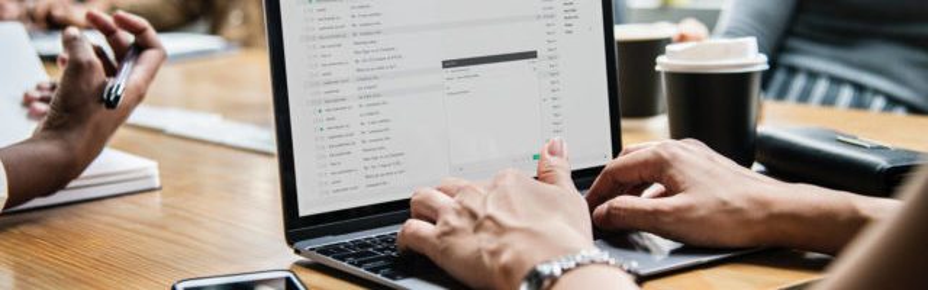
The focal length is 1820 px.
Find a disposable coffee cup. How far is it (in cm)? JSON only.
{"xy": [715, 93], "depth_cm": 152.4}
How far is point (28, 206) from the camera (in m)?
1.547
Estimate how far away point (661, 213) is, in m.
1.292
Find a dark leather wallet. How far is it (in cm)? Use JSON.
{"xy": [834, 160], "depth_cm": 144.8}
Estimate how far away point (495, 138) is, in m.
1.412
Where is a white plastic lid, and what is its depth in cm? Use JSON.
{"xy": [714, 57], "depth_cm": 151.4}
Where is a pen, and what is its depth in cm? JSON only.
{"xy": [121, 79], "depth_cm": 159.3}
